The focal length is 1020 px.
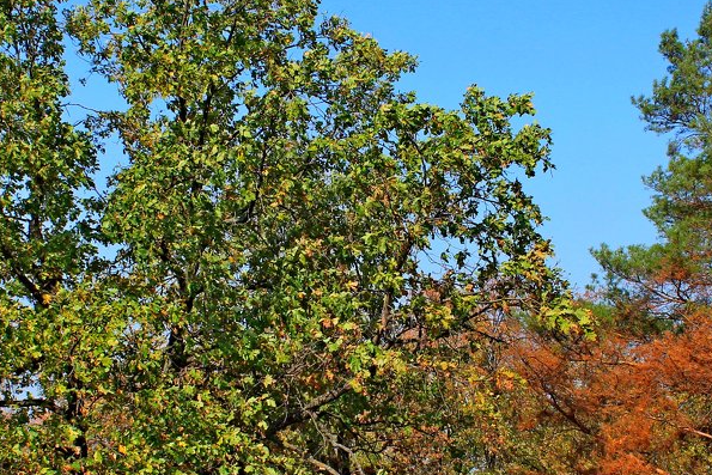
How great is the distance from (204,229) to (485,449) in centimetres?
1286

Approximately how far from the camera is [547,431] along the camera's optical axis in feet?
86.3

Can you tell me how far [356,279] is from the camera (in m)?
13.1

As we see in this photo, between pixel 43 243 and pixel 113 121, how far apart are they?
267cm

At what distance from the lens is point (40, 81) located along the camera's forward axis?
1315cm

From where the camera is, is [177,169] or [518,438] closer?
[177,169]

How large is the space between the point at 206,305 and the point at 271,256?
4.15 ft

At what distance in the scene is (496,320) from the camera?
54.8 feet

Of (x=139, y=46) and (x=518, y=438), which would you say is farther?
(x=518, y=438)

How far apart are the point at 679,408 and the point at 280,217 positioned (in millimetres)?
14431

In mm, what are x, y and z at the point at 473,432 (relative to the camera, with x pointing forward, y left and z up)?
(19620, -2256, -3764)

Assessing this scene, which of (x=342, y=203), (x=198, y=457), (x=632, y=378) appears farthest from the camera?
(x=632, y=378)

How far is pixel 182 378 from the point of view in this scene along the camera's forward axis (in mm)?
11924

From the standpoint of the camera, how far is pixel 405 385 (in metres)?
14.2

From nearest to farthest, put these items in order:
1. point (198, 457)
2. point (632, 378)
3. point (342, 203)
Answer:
point (198, 457), point (342, 203), point (632, 378)

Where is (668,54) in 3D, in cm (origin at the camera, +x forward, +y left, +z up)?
(2940, -884, 517)

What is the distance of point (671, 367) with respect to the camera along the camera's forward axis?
72.1ft

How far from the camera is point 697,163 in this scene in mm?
26563

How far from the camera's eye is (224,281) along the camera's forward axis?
1269 cm

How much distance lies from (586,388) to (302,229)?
45.9 ft

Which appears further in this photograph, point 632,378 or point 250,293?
point 632,378

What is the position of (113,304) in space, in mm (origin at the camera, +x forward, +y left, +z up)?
(11491, 2751, -760)

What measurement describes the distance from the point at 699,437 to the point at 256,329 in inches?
574
